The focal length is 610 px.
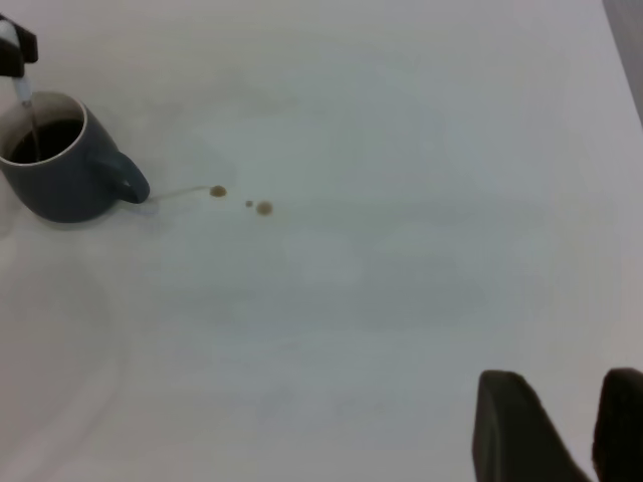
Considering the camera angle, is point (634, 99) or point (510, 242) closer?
point (510, 242)

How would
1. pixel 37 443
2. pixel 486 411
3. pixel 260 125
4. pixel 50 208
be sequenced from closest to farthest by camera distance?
pixel 486 411 < pixel 37 443 < pixel 50 208 < pixel 260 125

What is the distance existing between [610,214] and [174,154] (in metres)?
0.41

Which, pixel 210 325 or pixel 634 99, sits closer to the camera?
pixel 210 325

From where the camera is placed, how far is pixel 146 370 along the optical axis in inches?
19.32

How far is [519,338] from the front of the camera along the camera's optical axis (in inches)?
19.66

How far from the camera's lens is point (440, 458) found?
0.45 m

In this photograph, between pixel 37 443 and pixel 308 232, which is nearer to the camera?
pixel 37 443

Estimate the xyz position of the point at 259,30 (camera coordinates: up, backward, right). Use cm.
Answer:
(24.2, -68.7, -6.3)

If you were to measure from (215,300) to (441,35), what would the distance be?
0.39 metres

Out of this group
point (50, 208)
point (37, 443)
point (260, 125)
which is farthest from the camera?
point (260, 125)

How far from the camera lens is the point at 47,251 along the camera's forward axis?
54.8 cm

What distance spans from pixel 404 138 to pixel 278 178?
0.13 m

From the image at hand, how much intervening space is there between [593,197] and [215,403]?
38.4 centimetres

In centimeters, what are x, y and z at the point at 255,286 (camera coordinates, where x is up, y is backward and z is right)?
(-3.5, -52.6, -5.2)

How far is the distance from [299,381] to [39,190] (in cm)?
26.7

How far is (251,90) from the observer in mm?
642

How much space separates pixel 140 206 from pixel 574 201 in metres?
0.40

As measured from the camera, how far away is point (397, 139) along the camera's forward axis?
1.987 feet

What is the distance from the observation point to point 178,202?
57.3cm

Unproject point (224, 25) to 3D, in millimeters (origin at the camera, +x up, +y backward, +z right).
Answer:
(249, -692, -103)

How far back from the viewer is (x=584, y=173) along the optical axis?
22.88 inches

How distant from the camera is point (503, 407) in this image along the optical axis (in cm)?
10.6
